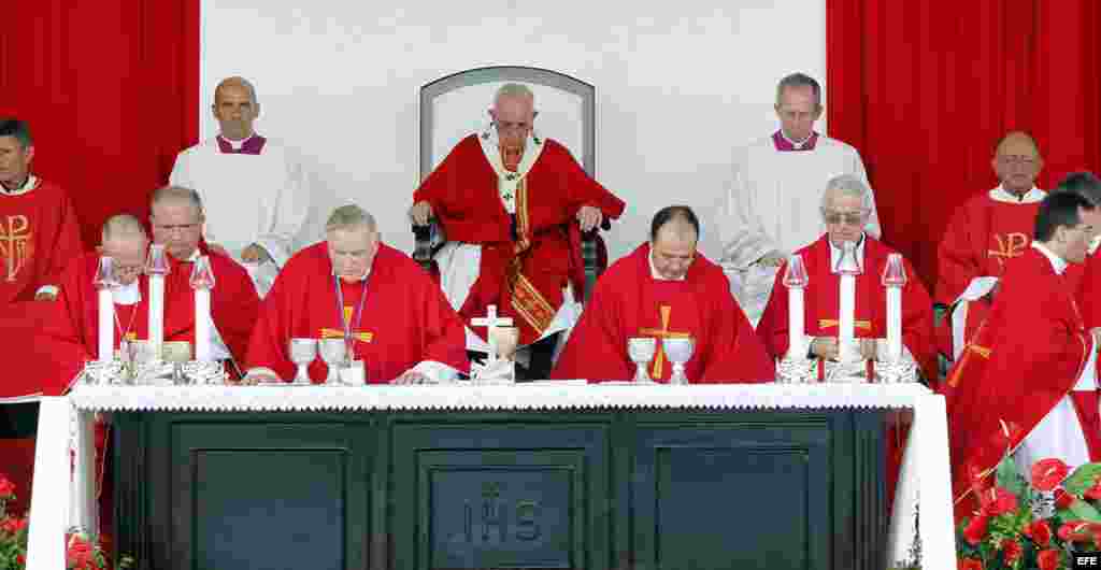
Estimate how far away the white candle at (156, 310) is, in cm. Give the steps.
Endpoints: (157, 273), (155, 355)
Physical size: about 28.1 cm
Apparent size = sqrt((157 - 155)^2 + (355 - 273)^2) = 82 px
Focal length: about 4090 px
Distance from the camera = focal length * physical size / apparent size = 4090 * 28.1 / 82 = 1401.6 cm
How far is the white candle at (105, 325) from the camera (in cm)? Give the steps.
Endpoints: (106, 288), (106, 361)
Physical size: about 24.7 cm
Apparent size = 361 - 288 = 73 px
Distance from the camera = focal length * physical size / apparent size = 4090 * 24.7 / 73 = 1383.9 cm
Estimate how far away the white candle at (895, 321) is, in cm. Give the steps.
Endpoints: (893, 285), (895, 359)
Physical size: about 25.1 cm
Apparent size = sqrt((895 - 893)^2 + (359 - 285)^2) = 74 px
Distance from the camera = focal length * physical size / apparent size = 4090 * 25.1 / 74 = 1387.3 cm
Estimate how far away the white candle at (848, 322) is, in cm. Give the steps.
Endpoints: (846, 273), (848, 361)
Physical size: about 30.4 cm
Apparent size = sqrt((848 - 846)^2 + (361 - 273)^2) = 88 px
Distance from the camera = focal length * physical size / apparent size = 4090 * 30.4 / 88 = 1412.9 cm
